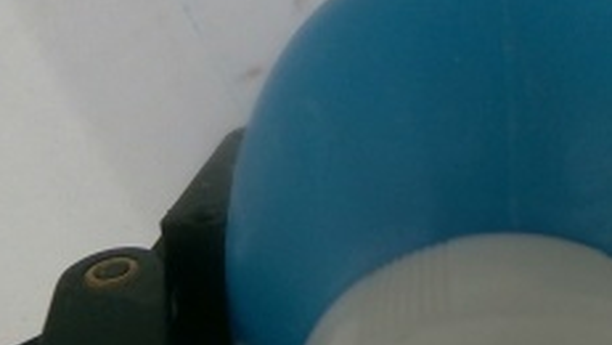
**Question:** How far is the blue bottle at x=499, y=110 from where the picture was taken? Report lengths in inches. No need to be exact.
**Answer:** I'd say 3 in.

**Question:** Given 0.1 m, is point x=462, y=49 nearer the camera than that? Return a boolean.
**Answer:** True

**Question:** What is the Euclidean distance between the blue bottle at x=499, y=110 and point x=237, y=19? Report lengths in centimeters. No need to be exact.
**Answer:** It's about 15 cm.

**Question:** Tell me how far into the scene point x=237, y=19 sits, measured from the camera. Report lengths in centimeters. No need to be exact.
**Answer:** That's 21 cm.

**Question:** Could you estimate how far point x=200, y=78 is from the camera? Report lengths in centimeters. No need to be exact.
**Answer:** That's 22 cm.

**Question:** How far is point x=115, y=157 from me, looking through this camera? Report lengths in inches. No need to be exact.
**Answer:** 9 in.

